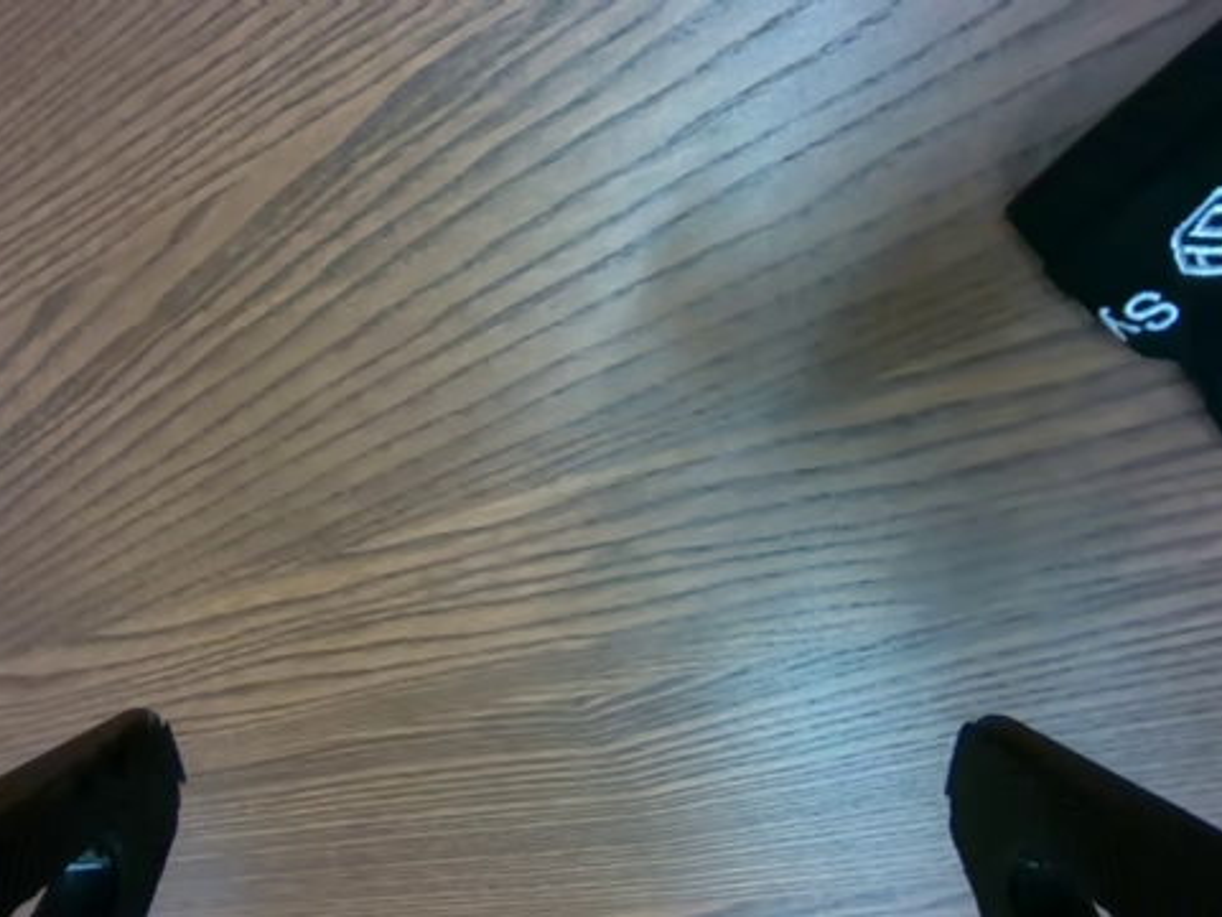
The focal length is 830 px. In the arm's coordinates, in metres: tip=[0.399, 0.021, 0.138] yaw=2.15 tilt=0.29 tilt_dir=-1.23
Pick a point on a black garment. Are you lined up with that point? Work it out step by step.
Black garment: at (1200, 220)
Where the gripper would land: (714, 401)
Offset right in the picture ≈ 0.095 m
Offset up in the picture ≈ 0.052 m
Picture right, in the arm's axes = (cos(yaw), sin(yaw)) = (cos(2.15), sin(2.15)) = (-0.547, 0.837)
Picture up, in the arm's axes = (-sin(yaw), cos(yaw)) = (-0.837, -0.547)
Move = offset right × picture right + offset up × picture up = 0.095 × (-0.547, 0.837) + 0.052 × (-0.837, -0.547) = (-0.095, 0.051) m
Goal = tip + move = (0.399, 0.021) + (-0.095, 0.051) = (0.304, 0.072) m
Length of the move = √((-0.095)² + 0.051²) = 0.108 m
Lined up (within 0.02 m)? 0.108 ≥ 0.02, so no
